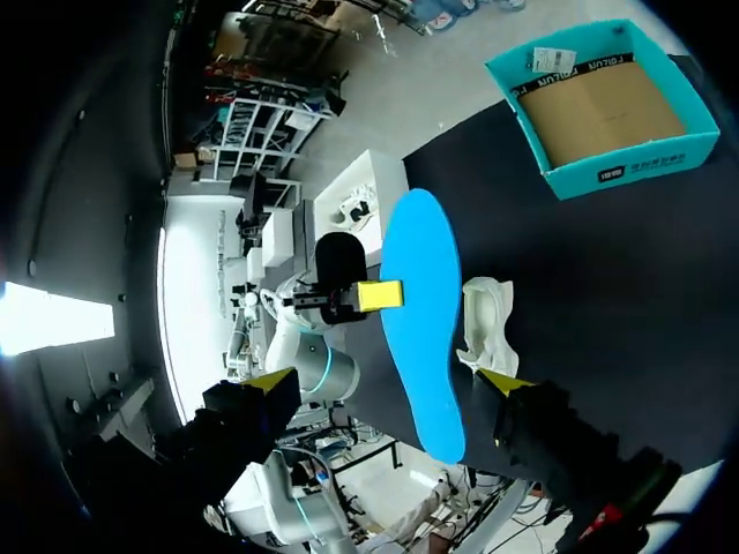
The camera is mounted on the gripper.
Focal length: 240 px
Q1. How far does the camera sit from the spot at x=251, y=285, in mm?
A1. about 3344 millimetres

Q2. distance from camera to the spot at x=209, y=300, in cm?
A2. about 357.2 centimetres

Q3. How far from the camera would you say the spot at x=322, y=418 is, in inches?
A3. about 79.8 inches

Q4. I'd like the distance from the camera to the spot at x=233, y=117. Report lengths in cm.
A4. about 220.3 centimetres

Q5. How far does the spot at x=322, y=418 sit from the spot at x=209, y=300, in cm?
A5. about 320.5 centimetres

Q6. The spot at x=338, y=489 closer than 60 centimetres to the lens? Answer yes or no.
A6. no

